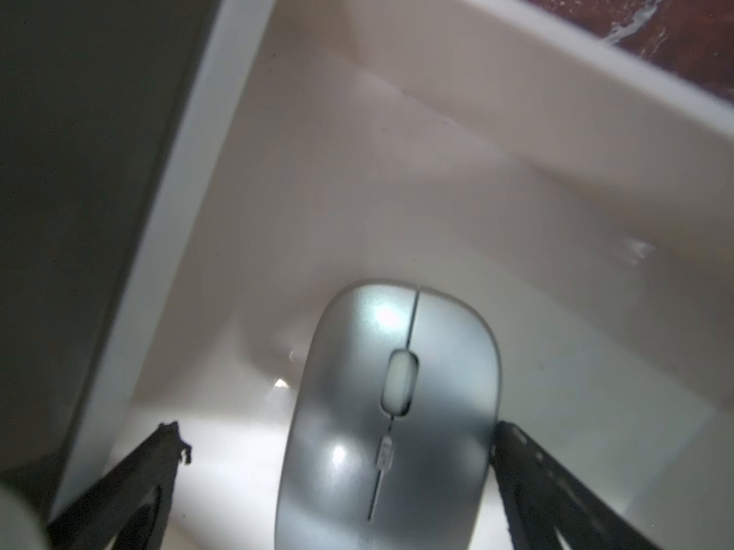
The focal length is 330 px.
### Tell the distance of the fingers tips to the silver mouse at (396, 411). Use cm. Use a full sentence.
The silver mouse at (396, 411) lies roughly 1.9 centimeters from the fingertips.

